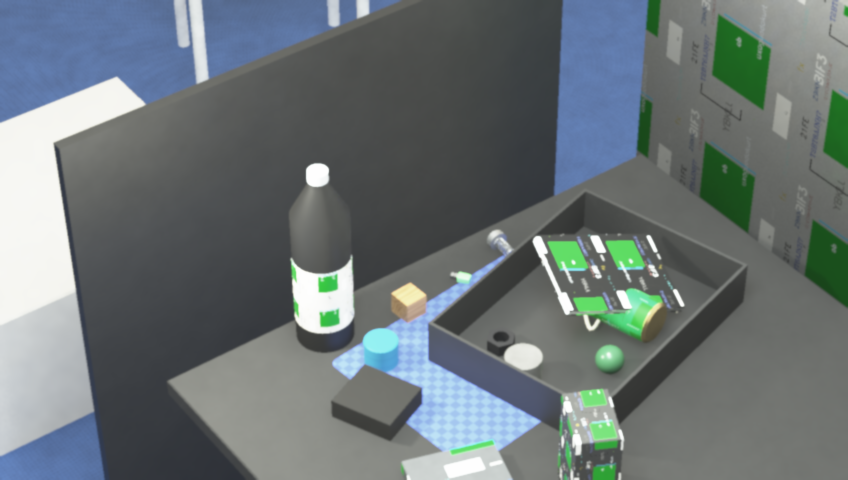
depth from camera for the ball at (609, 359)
The depth is 3.00 m.

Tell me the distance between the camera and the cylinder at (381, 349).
Maybe 3.02 m.

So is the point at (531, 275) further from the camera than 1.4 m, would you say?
yes

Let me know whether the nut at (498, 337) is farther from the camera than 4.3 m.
no

